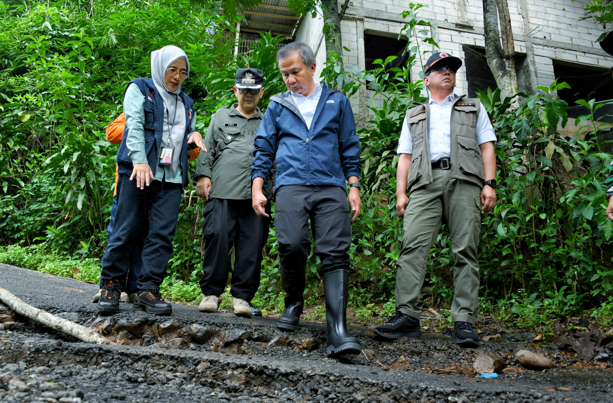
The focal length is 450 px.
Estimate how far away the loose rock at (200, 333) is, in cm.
269.3
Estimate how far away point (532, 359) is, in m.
2.561
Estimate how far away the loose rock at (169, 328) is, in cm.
267.7
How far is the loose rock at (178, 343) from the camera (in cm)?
253.2
